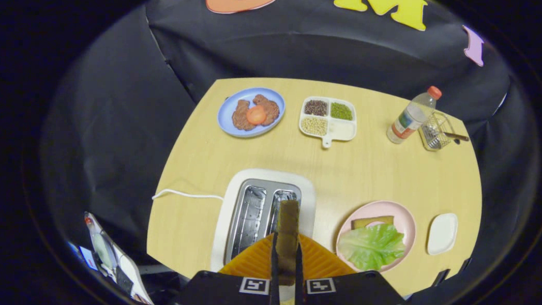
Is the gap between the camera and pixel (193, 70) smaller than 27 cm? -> no
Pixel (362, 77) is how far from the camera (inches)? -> 21.9
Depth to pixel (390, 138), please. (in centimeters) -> 39.0
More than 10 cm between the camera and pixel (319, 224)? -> yes
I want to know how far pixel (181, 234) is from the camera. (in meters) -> 0.335
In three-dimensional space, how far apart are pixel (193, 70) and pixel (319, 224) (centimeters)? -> 87.0
